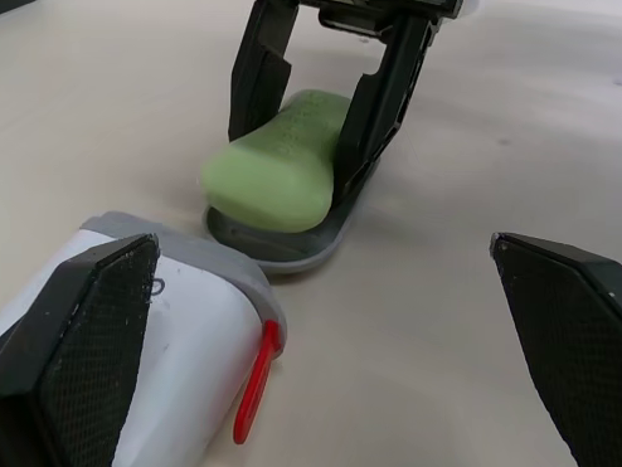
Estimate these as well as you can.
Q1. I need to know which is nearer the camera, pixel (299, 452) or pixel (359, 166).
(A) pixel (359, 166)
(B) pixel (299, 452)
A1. B

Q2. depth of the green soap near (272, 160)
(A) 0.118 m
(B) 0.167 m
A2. B

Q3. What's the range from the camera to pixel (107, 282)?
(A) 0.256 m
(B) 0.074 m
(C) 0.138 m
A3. B

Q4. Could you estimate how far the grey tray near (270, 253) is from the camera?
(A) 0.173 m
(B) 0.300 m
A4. A

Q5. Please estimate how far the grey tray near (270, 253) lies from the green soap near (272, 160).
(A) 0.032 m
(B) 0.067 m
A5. A

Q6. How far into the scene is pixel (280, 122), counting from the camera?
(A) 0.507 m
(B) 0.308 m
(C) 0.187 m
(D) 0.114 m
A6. C

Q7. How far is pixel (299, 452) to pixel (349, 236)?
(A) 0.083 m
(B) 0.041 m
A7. A

